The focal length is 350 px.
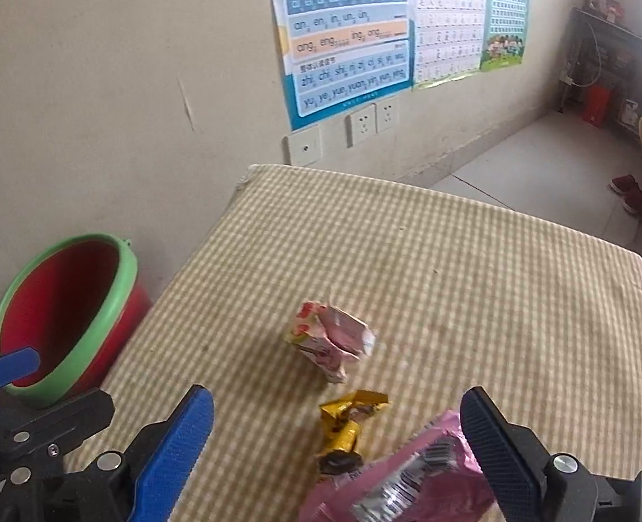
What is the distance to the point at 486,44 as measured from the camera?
925 millimetres

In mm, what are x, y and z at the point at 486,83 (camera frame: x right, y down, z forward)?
(586, -665, 1054)

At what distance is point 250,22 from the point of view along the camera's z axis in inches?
19.17

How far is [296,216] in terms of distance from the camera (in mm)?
405

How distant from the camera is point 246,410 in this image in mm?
256

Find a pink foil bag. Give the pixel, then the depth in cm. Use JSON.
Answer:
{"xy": [404, 496], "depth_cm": 16.6}

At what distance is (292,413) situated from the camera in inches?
9.88

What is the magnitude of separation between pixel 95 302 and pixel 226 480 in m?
0.398

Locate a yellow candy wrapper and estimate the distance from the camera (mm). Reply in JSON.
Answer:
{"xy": [347, 428], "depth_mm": 203}

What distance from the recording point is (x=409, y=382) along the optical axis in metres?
0.259

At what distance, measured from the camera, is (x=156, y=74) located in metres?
0.444

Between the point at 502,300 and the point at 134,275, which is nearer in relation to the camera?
the point at 502,300

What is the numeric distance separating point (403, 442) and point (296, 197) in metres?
0.309

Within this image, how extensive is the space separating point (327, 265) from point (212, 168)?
38.2 centimetres

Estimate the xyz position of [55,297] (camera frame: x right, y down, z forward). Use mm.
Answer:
(-408, 42, 420)

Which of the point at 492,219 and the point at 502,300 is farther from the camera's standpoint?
the point at 492,219

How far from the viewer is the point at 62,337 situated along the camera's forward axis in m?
0.433

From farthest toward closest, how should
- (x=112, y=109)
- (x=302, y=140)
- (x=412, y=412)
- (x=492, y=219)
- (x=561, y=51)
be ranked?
1. (x=561, y=51)
2. (x=302, y=140)
3. (x=112, y=109)
4. (x=492, y=219)
5. (x=412, y=412)

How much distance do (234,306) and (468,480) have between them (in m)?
0.251

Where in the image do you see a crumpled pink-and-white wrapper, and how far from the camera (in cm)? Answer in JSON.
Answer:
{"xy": [333, 340], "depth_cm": 26.3}
